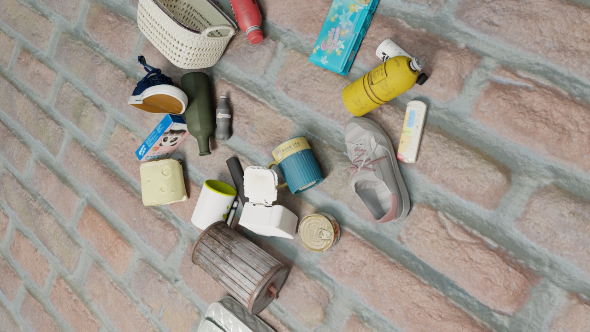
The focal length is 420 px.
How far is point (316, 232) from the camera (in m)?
0.906
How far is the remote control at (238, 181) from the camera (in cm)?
104.5
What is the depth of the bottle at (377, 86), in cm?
82.1
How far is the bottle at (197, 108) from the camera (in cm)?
107.4
